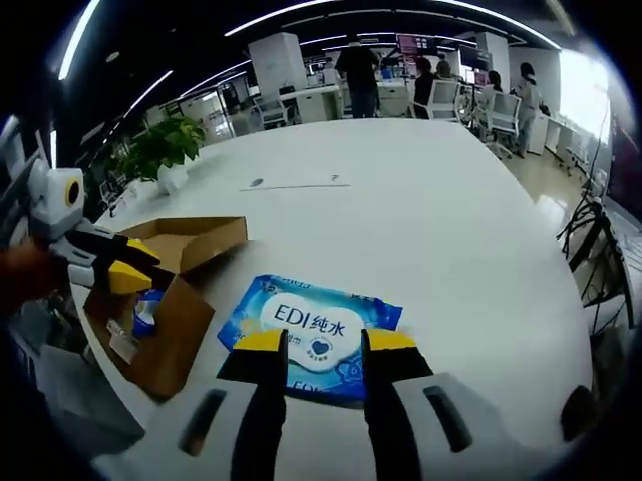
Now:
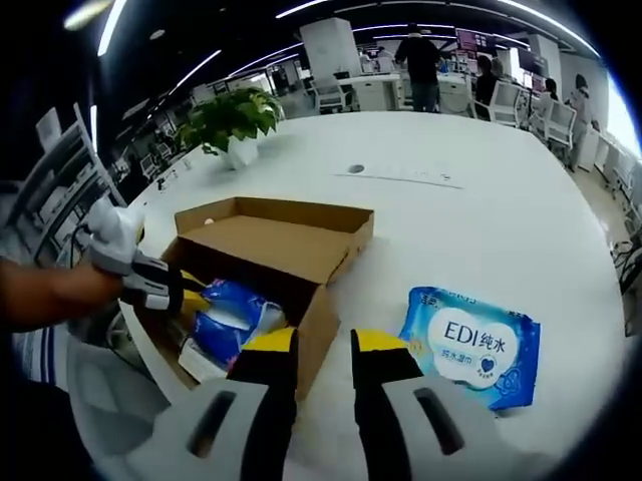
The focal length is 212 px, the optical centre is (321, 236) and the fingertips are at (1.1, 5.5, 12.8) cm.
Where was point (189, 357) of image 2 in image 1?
[116, 341]
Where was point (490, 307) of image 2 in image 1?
[328, 291]
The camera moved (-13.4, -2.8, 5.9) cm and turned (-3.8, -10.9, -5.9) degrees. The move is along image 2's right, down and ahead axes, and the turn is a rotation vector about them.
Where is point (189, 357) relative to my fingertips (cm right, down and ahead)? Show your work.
Match in image 1: (116, 341)
Lens distortion: too large to triangulate
Estimated depth ≈ 17.5 cm
Right of the camera ≈ -14.9 cm
Down from the camera ≈ 13.6 cm
From the fingertips = (right, down, depth) - fingertips = (-14.9, 13.6, 17.5) - (1.1, 5.5, 12.8) = (-16.0, 8.1, 4.7) cm
Between the fingers? no
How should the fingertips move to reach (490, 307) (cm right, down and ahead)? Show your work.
Match in image 1: (328, 291)
Lens distortion: too large to triangulate
Estimated depth ≈ 16.3 cm
Right of the camera ≈ 17.9 cm
Down from the camera ≈ 7.5 cm
From the fingertips = (right, down, depth) - fingertips = (17.9, 7.5, 16.3) - (1.1, 5.5, 12.8) = (16.8, 2.0, 3.5) cm
Between the fingers? no
